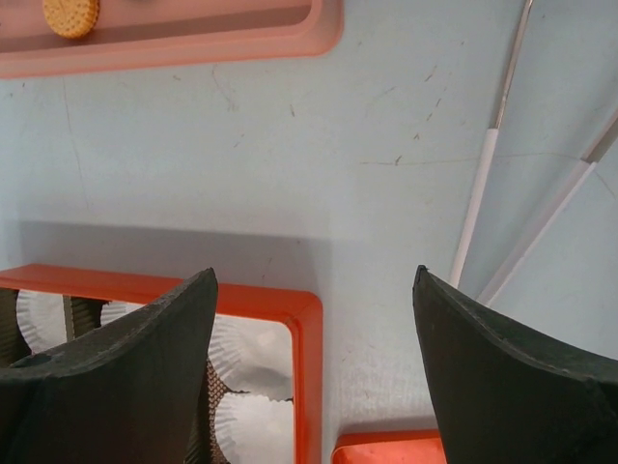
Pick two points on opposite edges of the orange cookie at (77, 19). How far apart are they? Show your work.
Actual size ≈ 4.3 cm
Endpoints: (45, 19), (97, 19)
Apparent size = 97 - 45 = 52 px
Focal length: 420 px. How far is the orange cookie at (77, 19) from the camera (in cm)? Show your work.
Depth = focal length * actual size / apparent size = 420 * 4.3 / 52 = 34.7 cm
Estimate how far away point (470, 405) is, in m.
0.094
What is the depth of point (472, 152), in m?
0.284
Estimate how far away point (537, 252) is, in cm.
28.1
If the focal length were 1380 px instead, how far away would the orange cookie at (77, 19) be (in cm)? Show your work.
Depth = focal length * actual size / apparent size = 1380 * 4.3 / 52 = 114.1 cm
